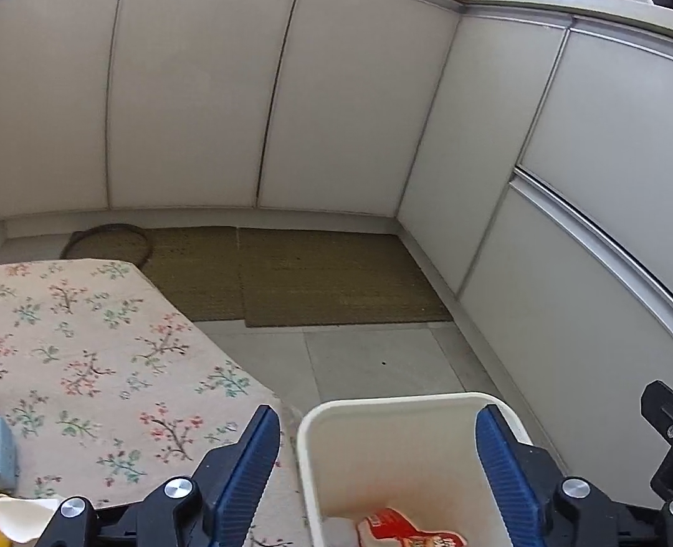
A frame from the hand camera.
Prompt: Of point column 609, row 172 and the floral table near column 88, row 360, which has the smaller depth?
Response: The floral table near column 88, row 360.

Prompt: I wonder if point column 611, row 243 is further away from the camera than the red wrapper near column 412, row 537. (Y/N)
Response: Y.

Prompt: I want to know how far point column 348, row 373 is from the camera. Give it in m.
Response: 0.702 m.

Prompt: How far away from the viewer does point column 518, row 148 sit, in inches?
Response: 24.7 in.

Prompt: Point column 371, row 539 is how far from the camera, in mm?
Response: 381 mm.

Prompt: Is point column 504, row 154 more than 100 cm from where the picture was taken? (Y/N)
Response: N.

